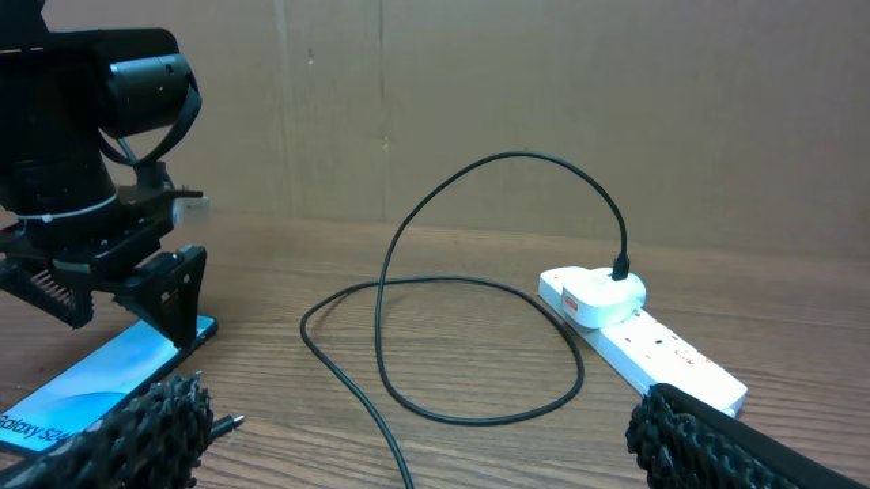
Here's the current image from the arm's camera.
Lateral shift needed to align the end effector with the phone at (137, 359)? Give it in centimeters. left 24.8 centimeters
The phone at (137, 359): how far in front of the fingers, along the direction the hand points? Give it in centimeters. approx. 22.0 centimeters
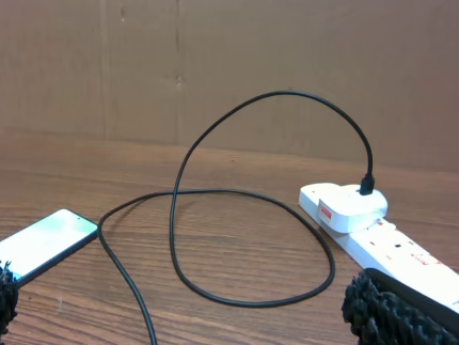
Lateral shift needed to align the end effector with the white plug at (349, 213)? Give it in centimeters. right 16.9 centimeters
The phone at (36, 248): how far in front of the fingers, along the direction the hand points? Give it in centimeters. approx. 22.9 centimeters
